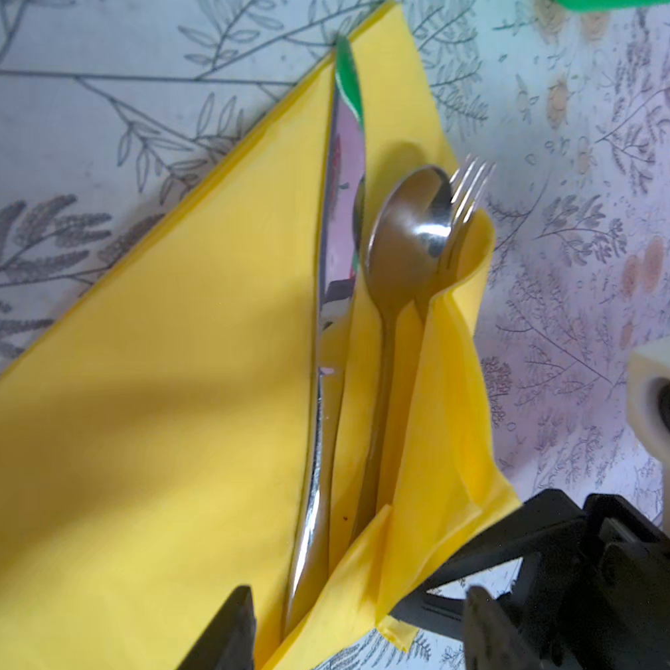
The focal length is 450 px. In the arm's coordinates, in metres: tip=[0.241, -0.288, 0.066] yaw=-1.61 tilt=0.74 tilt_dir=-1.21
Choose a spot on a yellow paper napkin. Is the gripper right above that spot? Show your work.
Yellow paper napkin: pixel (89, 489)
Where the gripper would land: (239, 503)
Offset right in the picture ≈ -0.038 m
Offset up in the picture ≈ 0.018 m
Picture right, in the arm's axes = (cos(yaw), sin(yaw)) = (cos(-1.61), sin(-1.61)) = (-0.039, -0.999)
Picture up, in the arm's axes = (-sin(yaw), cos(yaw)) = (0.999, -0.039)
Move = offset right × picture right + offset up × picture up = -0.038 × (-0.039, -0.999) + 0.018 × (0.999, -0.039) = (0.019, 0.037) m
Target = tip + move = (0.241, -0.288) + (0.019, 0.037) = (0.260, -0.251) m
Length of the move = √(0.019² + 0.037²) = 0.042 m
Lined up (within 0.02 m)? 0.042 ≥ 0.02, so no
